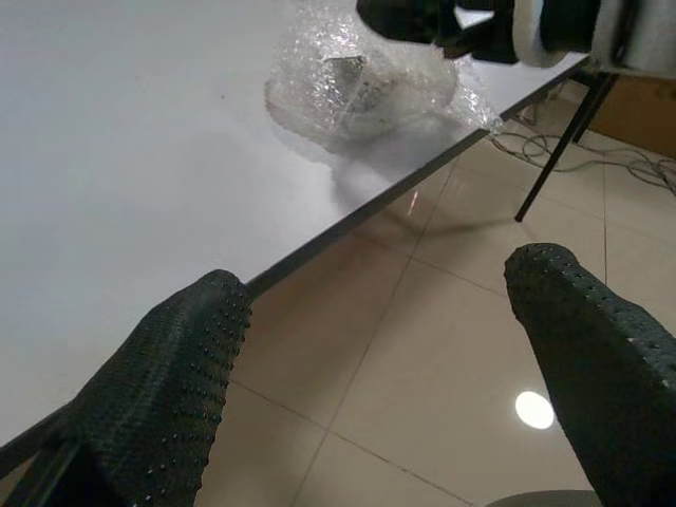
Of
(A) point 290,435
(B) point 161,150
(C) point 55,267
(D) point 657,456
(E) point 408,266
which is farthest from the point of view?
(E) point 408,266

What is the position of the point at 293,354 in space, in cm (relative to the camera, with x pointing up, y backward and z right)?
(-20.5, -87.8, -10.1)

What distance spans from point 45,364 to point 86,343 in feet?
0.05

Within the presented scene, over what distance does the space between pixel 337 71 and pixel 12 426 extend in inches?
10.24

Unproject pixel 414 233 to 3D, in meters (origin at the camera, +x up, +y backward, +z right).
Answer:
(0.052, -1.118, 0.187)

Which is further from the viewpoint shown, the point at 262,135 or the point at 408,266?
the point at 408,266

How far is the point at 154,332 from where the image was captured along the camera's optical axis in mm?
71

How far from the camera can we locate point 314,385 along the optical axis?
33.41 inches

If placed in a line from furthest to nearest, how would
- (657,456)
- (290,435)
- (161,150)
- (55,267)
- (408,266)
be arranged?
1. (408,266)
2. (290,435)
3. (161,150)
4. (55,267)
5. (657,456)

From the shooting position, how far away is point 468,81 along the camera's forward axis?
1.099ft

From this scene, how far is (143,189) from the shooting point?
22.8cm

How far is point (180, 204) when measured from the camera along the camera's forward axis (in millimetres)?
225

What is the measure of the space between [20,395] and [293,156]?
0.587 ft

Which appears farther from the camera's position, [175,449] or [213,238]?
[213,238]

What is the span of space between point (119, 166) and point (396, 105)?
0.18 m

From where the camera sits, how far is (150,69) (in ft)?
1.00

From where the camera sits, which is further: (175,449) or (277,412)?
(277,412)

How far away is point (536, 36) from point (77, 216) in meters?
0.23

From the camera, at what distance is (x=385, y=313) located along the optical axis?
37.69 inches

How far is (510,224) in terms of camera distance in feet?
3.94

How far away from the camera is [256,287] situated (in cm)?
20.8

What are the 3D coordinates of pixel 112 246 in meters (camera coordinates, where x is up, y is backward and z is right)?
(0.004, -0.203, -0.109)
